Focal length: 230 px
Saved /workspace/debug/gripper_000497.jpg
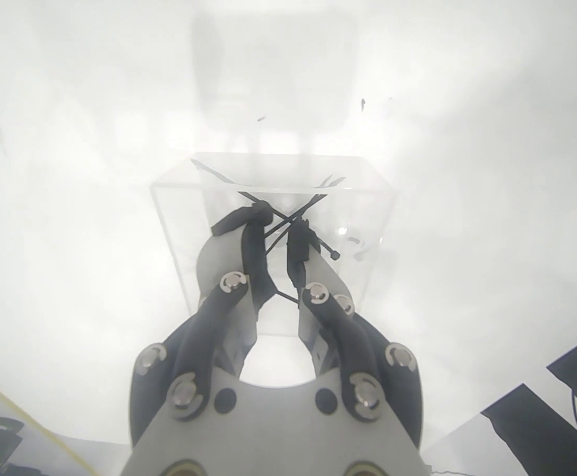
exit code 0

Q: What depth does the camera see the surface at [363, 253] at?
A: 159 mm
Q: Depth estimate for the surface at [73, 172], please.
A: 132 mm
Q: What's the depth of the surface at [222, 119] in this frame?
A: 115 mm
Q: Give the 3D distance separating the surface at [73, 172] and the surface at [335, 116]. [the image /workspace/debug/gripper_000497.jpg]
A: 151 mm
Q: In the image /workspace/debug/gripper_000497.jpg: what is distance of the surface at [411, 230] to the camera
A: 148 mm
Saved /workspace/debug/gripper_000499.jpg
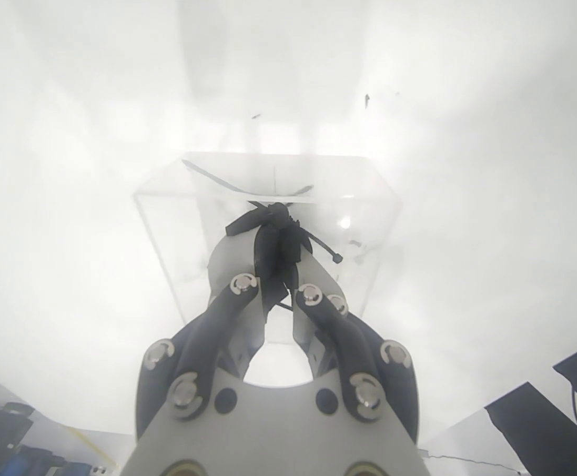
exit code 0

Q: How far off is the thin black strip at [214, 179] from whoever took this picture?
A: 123 mm
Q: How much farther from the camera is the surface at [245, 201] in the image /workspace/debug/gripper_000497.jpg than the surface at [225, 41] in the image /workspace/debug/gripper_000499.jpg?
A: 50 mm
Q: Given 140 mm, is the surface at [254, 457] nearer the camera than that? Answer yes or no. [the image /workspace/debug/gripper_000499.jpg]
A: yes
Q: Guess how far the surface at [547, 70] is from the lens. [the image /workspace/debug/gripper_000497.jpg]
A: 101 mm
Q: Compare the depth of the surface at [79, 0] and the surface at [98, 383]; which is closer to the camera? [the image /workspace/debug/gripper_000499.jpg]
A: the surface at [79, 0]
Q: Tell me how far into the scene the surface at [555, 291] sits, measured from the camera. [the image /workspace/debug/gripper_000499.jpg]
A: 165 mm
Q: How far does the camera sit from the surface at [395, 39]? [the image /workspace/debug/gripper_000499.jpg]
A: 88 mm
